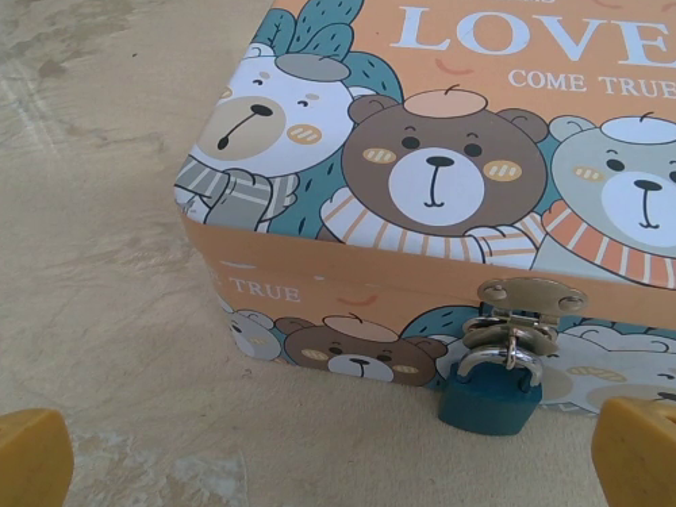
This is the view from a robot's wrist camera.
Where's the brass hasp at pixel column 530, row 299 relative to you, gripper frame, all three ways? Answer: Right: 4.4cm, up: 0.8cm and forward: 3.2cm
How far must the fingertips go to be at the padlock at pixel column 490, row 385? Answer: 6.7cm
